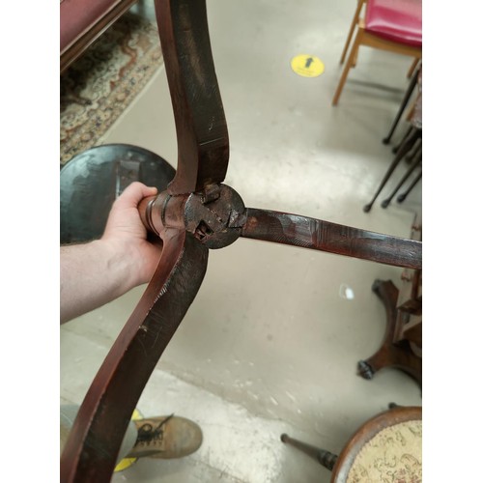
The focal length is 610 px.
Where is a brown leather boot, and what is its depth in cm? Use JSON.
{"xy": [165, 438], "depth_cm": 174.8}
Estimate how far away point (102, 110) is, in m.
2.305
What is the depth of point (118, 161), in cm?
174.6
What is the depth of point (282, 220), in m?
1.188
